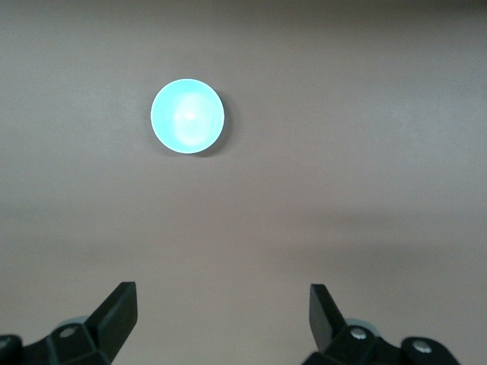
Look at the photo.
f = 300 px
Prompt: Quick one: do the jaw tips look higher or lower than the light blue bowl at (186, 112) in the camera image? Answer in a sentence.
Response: In the camera image, the jaw tips appear lower than the light blue bowl at (186, 112).

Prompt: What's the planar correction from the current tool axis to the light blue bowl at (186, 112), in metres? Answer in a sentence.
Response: Adjust 0.088 meters to the left and 0.143 meters up.

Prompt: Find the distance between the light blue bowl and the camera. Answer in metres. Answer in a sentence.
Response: Its depth is about 0.514 meters.

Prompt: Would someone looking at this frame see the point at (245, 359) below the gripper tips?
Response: Yes.

